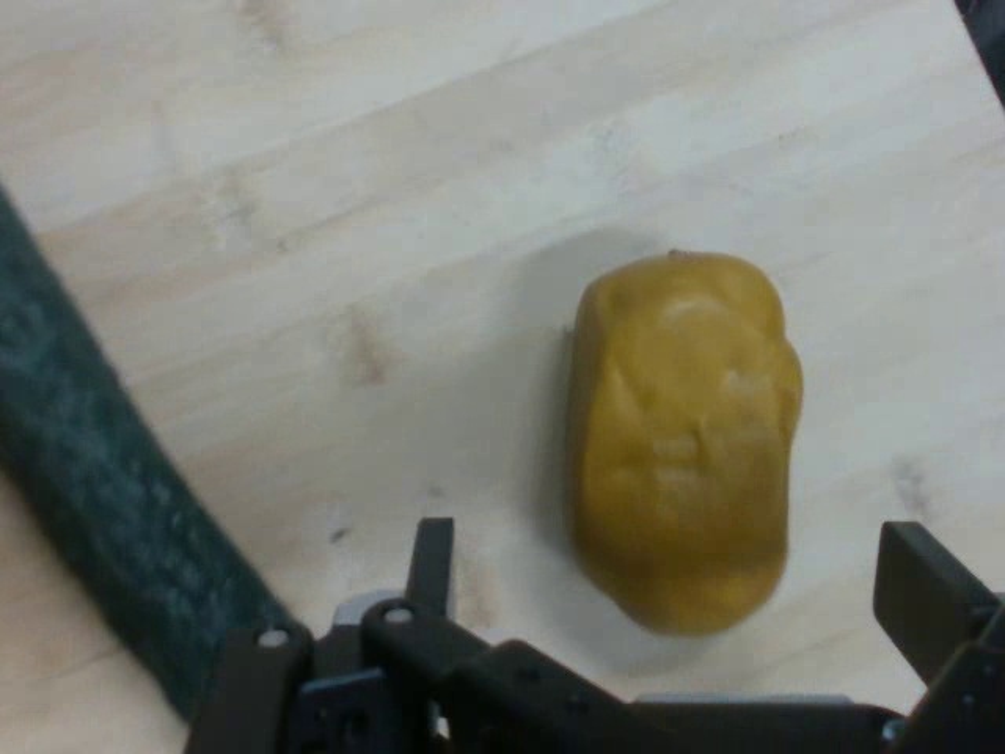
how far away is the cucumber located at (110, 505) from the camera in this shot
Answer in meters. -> 0.227 meters
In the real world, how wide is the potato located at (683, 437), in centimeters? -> 5.2 centimeters
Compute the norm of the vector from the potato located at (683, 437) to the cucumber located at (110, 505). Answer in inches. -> 5.4 inches
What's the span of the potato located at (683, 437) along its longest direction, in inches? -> 3.7 inches
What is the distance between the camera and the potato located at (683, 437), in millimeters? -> 219 millimeters
